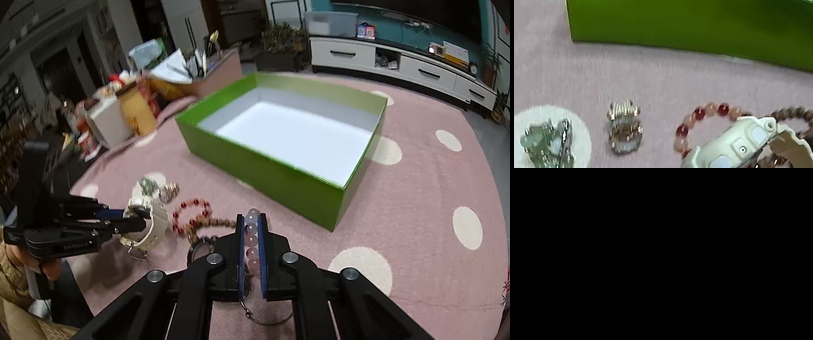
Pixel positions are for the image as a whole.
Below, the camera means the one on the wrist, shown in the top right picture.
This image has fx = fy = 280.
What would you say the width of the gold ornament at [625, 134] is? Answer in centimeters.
2.2 cm
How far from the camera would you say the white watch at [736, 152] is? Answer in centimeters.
10.4 cm
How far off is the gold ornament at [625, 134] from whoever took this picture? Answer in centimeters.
17.3 cm
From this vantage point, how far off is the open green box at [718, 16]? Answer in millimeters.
196 mm
